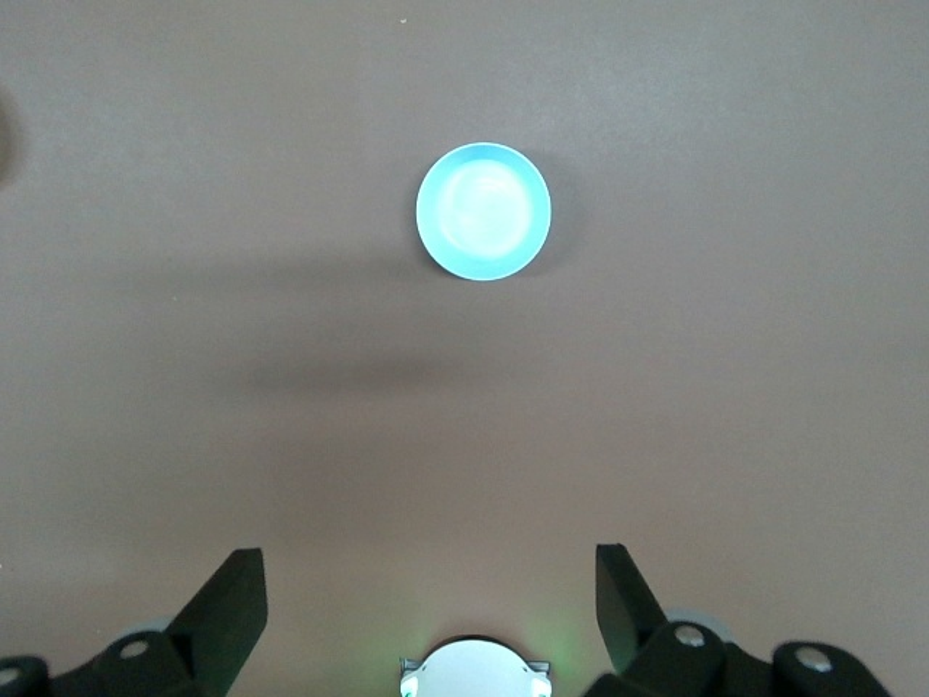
* **the blue bowl at pixel column 482, row 202 distance (gripper tips):** 0.412 meters
